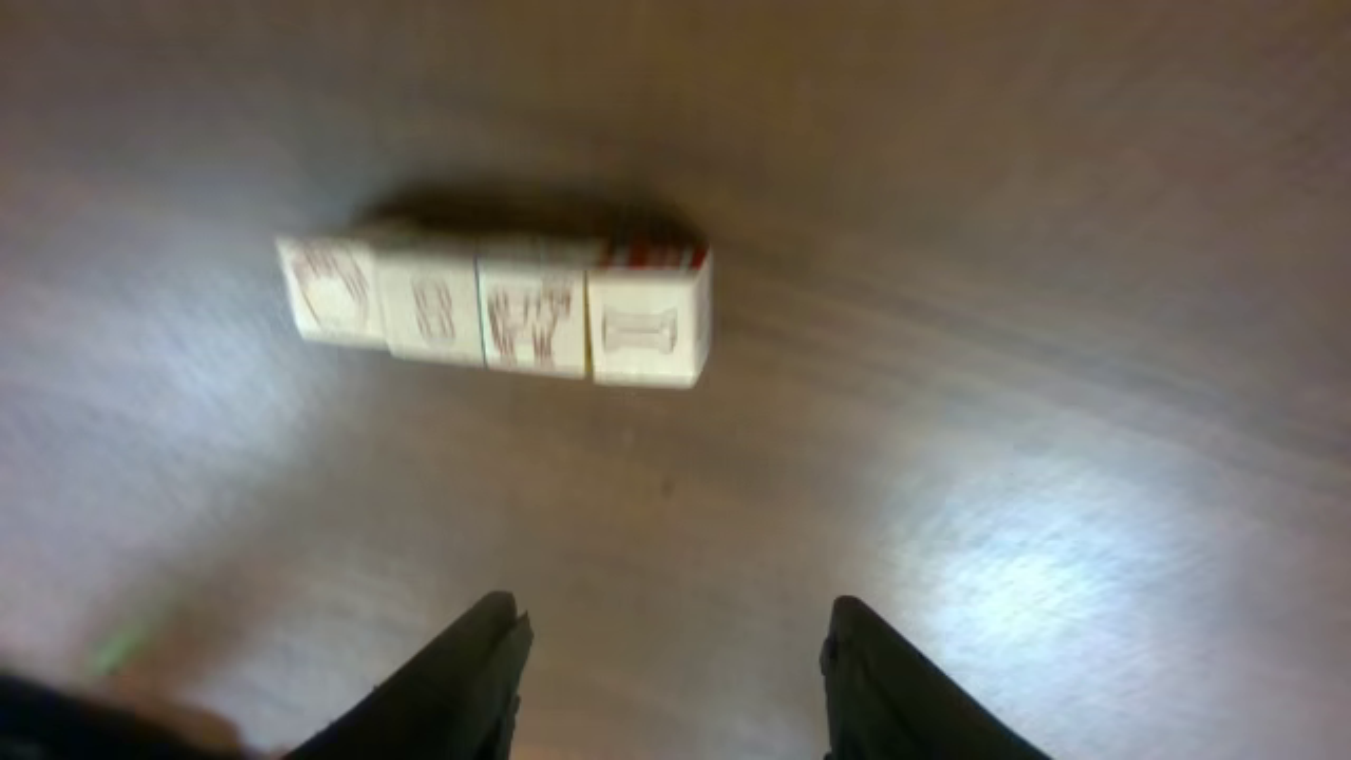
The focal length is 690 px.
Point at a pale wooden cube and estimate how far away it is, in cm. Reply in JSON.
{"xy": [429, 283], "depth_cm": 18.6}
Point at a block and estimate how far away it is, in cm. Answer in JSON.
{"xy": [326, 262], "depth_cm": 18.9}
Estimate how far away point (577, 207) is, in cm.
20.0
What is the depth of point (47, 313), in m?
0.25
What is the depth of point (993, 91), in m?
0.17
